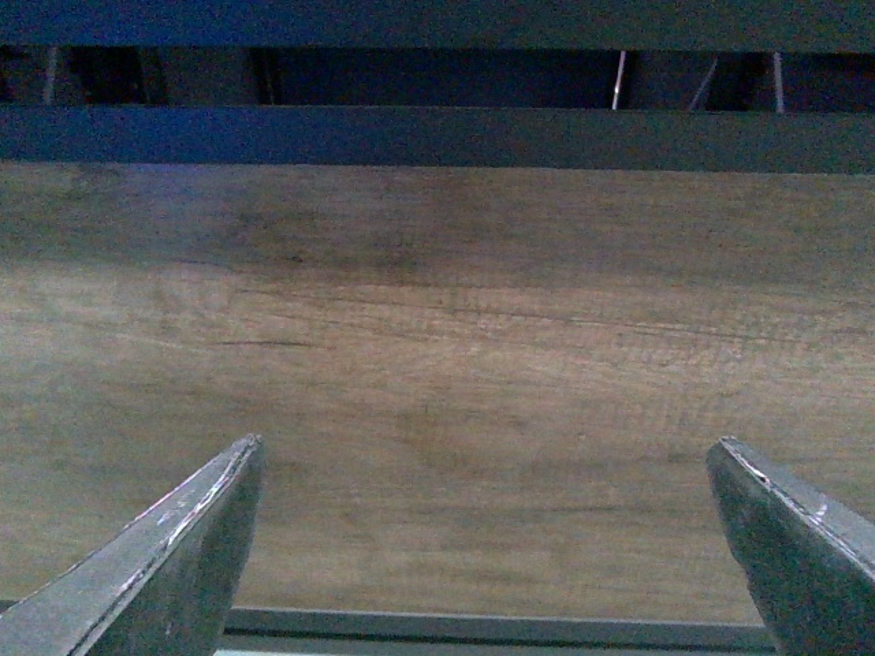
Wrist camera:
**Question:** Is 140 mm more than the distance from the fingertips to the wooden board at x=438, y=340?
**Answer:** no

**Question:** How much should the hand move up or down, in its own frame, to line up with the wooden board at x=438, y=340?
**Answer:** 97 mm down

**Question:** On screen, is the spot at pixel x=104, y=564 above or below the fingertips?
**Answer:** below

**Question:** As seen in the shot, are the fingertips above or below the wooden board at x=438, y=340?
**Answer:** below

